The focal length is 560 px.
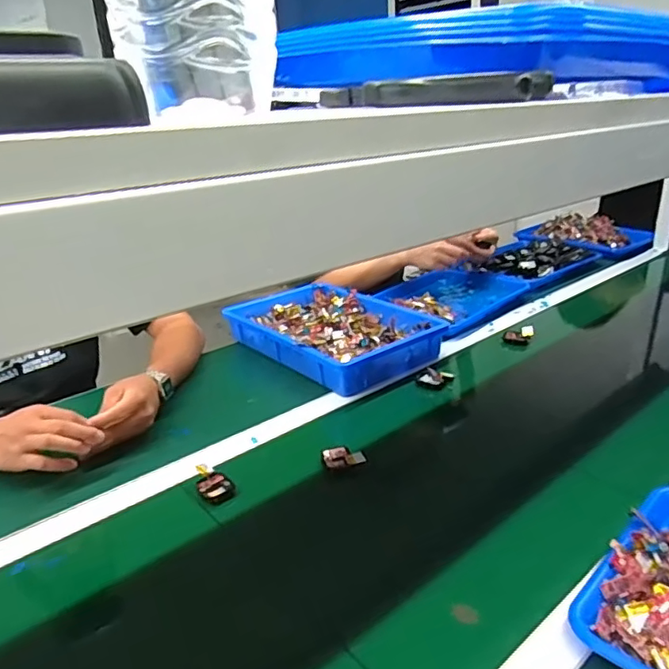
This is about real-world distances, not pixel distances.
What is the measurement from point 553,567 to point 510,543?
4.4cm

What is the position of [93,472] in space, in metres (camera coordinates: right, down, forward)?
(-0.305, 0.175, 0.713)

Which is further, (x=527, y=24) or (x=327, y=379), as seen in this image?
(x=327, y=379)

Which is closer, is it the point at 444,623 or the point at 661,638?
the point at 661,638

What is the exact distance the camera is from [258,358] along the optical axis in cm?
101.1

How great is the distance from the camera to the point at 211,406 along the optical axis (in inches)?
32.68

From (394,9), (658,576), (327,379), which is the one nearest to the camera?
(658,576)

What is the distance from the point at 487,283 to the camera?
4.159 feet

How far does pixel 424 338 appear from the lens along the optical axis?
3.031 ft

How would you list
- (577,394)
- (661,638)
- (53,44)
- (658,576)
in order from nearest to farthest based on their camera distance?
1. (53,44)
2. (661,638)
3. (658,576)
4. (577,394)

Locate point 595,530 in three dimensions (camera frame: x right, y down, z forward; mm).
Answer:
(268, 202, 579)

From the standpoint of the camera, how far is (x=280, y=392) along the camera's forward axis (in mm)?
877

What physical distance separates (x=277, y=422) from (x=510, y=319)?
21.96 inches

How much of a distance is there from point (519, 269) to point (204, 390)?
2.595 feet

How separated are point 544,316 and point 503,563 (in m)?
1.654

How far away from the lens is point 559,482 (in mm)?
662

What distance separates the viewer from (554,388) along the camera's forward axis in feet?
6.069

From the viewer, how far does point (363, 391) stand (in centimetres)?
85.8

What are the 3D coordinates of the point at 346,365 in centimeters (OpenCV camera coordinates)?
(1.8, 4.7, 83.9)

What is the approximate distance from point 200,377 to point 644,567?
68.0 cm

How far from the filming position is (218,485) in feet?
2.187

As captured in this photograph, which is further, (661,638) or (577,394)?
(577,394)

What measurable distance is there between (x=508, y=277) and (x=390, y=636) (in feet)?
3.050
